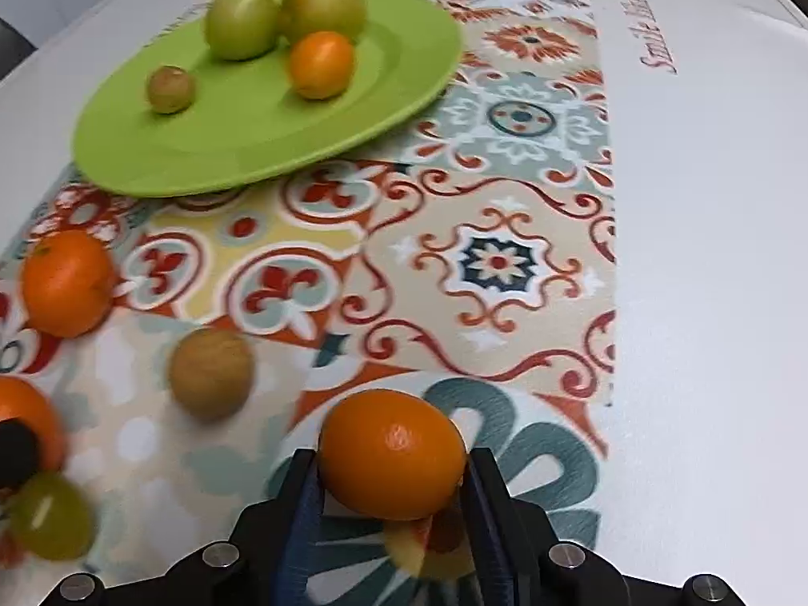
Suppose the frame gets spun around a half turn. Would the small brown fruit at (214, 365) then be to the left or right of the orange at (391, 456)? Right.
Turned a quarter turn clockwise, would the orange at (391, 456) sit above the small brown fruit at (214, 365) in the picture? No.
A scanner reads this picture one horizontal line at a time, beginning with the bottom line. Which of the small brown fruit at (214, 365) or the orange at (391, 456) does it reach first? The orange.
